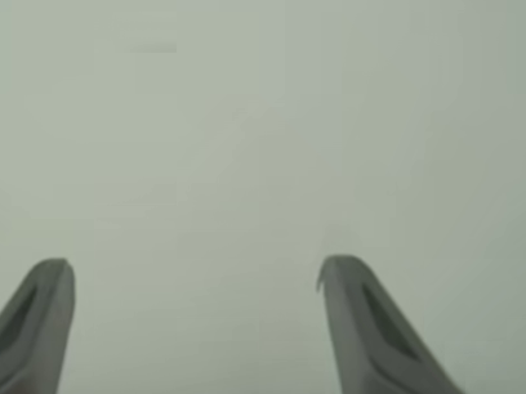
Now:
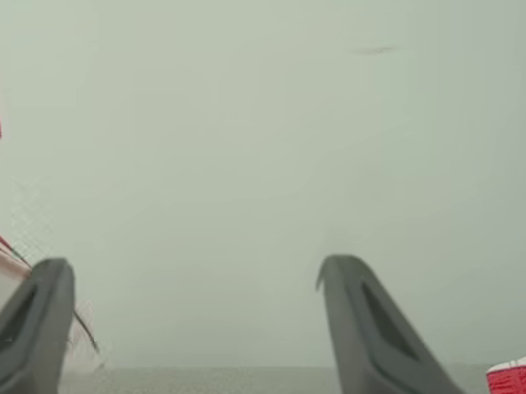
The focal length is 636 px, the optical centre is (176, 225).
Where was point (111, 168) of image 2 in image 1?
out of view
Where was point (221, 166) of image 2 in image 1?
out of view
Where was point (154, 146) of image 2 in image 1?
out of view
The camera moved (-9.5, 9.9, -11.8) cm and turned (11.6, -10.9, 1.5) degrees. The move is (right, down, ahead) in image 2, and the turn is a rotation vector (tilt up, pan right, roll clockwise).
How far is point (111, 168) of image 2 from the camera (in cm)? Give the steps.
In image 1: out of view, so can't triangulate
Depth by eye ≈ 60.0 cm
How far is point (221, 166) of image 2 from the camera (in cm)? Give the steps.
In image 1: out of view, so can't triangulate
Depth by eye ≈ 58.1 cm
